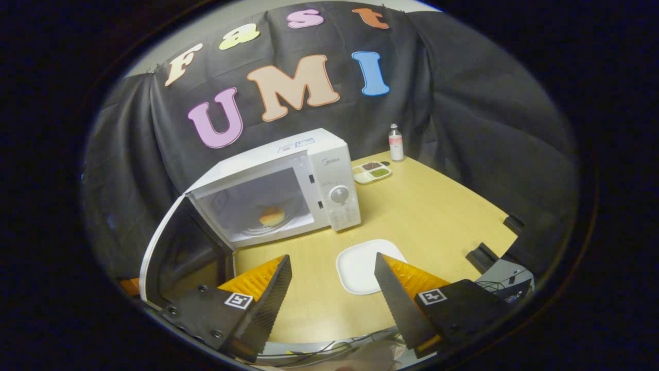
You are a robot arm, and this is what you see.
So is the table at [437, 211] further from the camera than 60 cm, would you say? (Y/N)
N
Which is further off, the microwave at [288, 188] or the empty white plate at [363, 265]?
the microwave
Say the depth of the point at [363, 195]. Roughly is fine.
55 cm
How far is the empty white plate at [363, 265] to the microwave at [288, 188]? Roughly is fine.
40 cm
Measure the straight-line distance from the bun at [271, 215] to the table at [437, 211]. Roughly is fine.
47 cm
the depth at the point at [300, 113]? Roughly is fine.
64 cm
How distant is the point at [339, 276] from the point at [363, 195]? Roughly is fine.
32 cm
Who's farther from the camera here, the bun at [271, 215] or the point at [439, 253]?
the bun at [271, 215]
